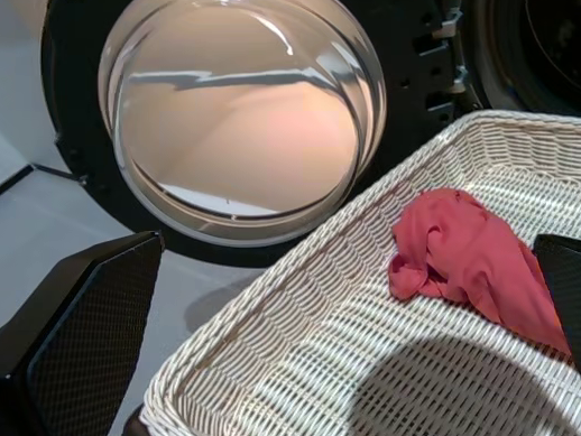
I'd like the distance from the camera to the surface at 321,146.
(a) 43.9 cm
(b) 96.1 cm
(c) 210.2 cm
(d) 20.1 cm
a
The surface at 293,184 is how far from the camera?
(a) 66.2 cm
(b) 46.0 cm
(c) 95.3 cm
b
Find the distance between the surface at 508,53 and the surface at 197,131.
(a) 32.2 cm
(b) 14.7 cm
(c) 21.8 cm
(d) 47.8 cm
a
What distance separates the surface at 377,114 from the surface at 293,184?
(a) 35.2 cm
(b) 19.9 cm
(c) 11.2 cm
c
the depth at the surface at 197,131?
(a) 44.3 cm
(b) 92.3 cm
(c) 191.9 cm
a
From where this photo was taken, how far away is the surface at 377,114?
(a) 44.1 cm
(b) 80.4 cm
(c) 146.5 cm
(d) 266.8 cm
a
Report the depth value at the surface at 432,433.
(a) 27.1 cm
(b) 15.0 cm
a
